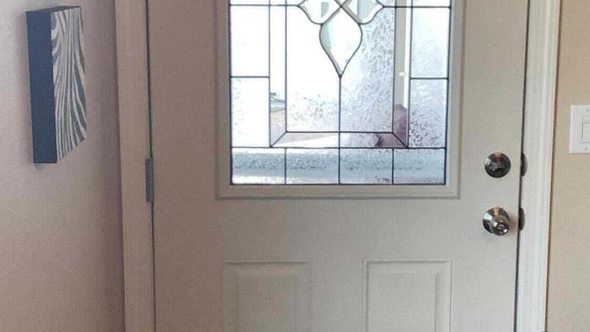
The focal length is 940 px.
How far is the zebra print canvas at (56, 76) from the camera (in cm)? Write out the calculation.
Edges: (52, 8), (59, 162)
Physical size: about 28.1 cm
Size in pixels = sqrt((59 - 52)^2 + (162 - 8)^2) = 154 px
Depth = focal length * physical size / size in pixels = 940 * 28.1 / 154 = 171.5 cm
